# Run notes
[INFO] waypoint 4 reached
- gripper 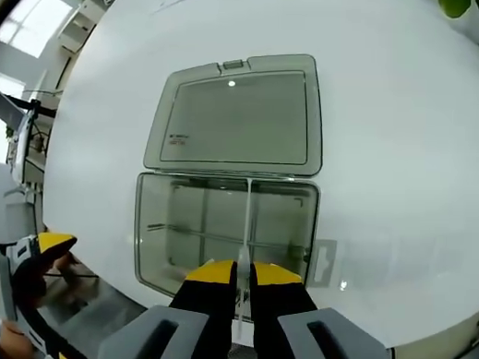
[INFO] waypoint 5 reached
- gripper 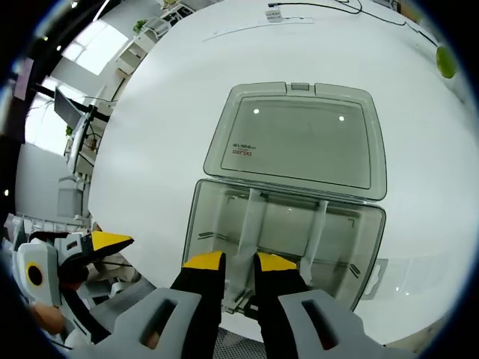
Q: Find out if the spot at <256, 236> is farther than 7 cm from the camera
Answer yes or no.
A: yes
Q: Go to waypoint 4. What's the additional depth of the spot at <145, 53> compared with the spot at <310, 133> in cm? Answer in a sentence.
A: The gap is 13.0 cm.
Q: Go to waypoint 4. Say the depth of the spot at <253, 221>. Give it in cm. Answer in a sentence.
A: The camera is 18.1 cm from the spot at <253, 221>.
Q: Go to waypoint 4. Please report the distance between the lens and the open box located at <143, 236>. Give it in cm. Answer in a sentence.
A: It's roughly 17.8 cm from the lens.
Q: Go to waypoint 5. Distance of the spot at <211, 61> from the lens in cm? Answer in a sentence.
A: Its depth is about 25.1 cm.
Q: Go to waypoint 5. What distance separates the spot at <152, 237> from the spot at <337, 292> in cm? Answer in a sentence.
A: The distance is about 27.0 cm.
